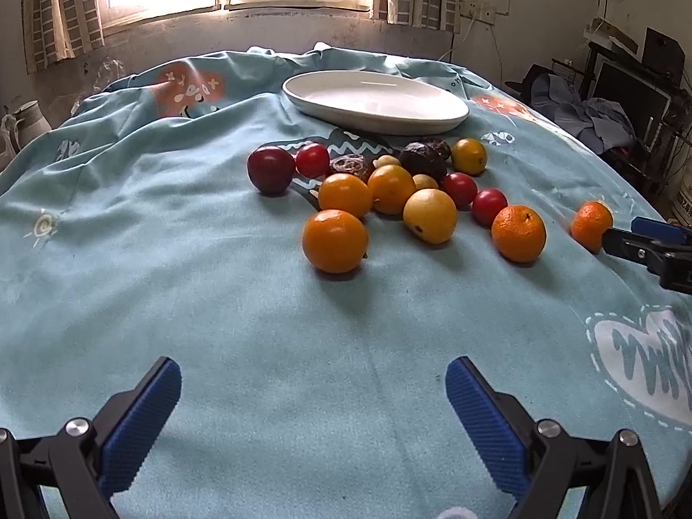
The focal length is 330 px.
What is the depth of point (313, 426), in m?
0.132
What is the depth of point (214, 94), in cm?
42.4
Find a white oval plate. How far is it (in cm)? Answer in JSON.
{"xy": [364, 100], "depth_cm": 43.6}
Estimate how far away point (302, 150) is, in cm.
25.7
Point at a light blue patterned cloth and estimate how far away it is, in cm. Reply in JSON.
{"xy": [313, 477], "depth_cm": 11.3}
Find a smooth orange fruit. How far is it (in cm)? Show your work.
Pixel: (334, 236)
Edges: (301, 236), (366, 247)
Apparent span = sqrt((366 - 301)^2 + (247 - 236)^2) = 66 px
Physical span ≈ 3.8 cm
Distance = focal length * physical span / apparent span = 330 * 3.8 / 66 = 19.0 cm
